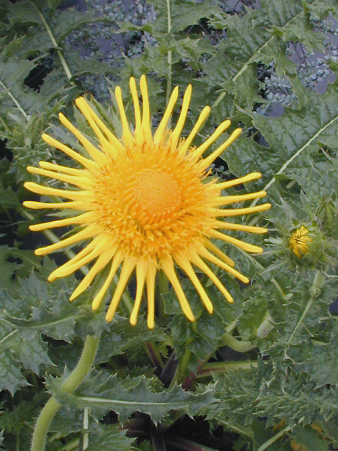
Query: The yellow flower near 143,203 width, in cm? Answer in a sentence.
Result: It measures about 8.1 cm.
Query: Planning a pinch grasp on the flower center disc: how wide is it, in cm? Answer in a sentence.
Result: I'd put it at 1.6 cm.
